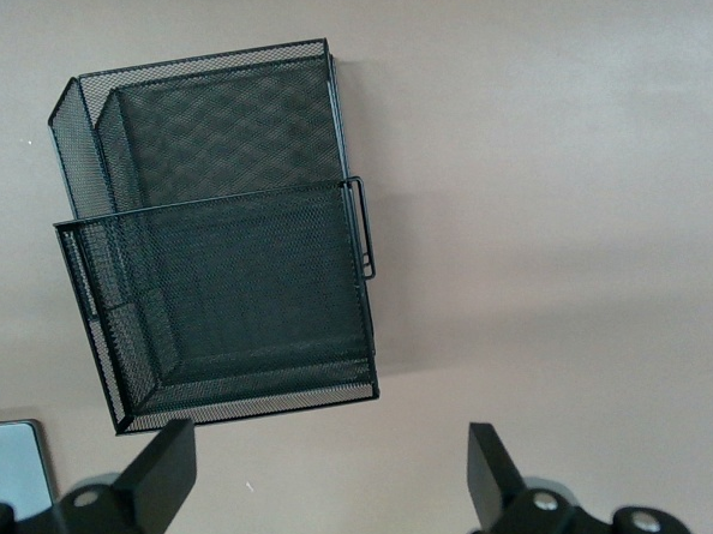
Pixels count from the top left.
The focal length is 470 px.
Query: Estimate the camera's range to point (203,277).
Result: 545 mm or so.
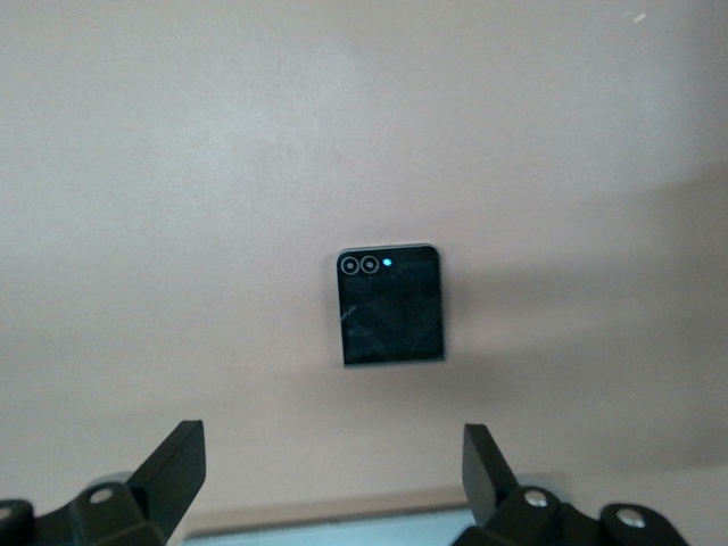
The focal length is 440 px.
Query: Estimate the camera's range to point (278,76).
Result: 296 mm or so.
